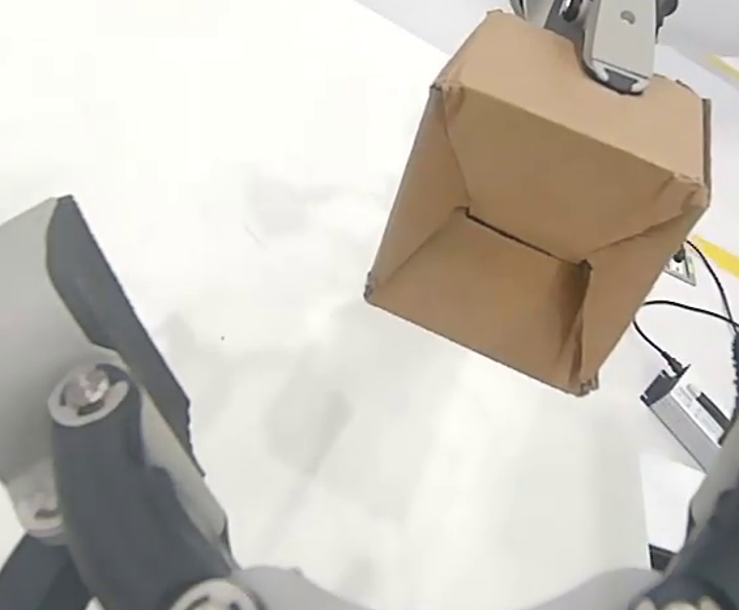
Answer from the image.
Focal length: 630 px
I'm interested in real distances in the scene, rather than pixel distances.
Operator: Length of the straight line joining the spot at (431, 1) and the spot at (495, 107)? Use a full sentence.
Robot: The spot at (431, 1) and the spot at (495, 107) are 211.5 centimetres apart.
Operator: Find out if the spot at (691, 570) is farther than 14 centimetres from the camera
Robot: No
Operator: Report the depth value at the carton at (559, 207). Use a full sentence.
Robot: Along the camera's viewing axis, the carton at (559, 207) is 16.7 centimetres out.
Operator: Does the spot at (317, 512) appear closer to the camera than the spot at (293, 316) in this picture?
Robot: Yes
